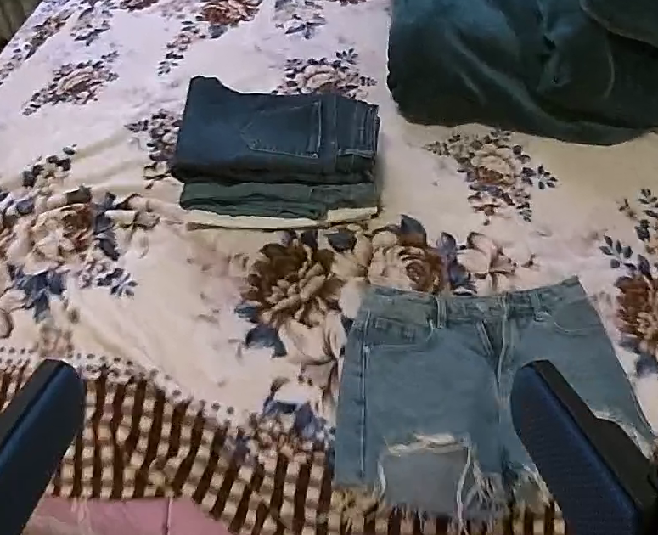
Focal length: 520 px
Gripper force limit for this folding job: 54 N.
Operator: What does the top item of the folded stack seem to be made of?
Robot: It seems to be made of dark blue denim.
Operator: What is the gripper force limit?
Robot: The gripper force limit is 54 N.
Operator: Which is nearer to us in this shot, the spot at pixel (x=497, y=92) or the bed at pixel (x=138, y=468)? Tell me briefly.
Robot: The bed at pixel (x=138, y=468), I think.
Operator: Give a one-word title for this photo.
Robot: Laundry
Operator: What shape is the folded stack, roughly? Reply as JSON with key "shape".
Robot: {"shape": "rectangular"}
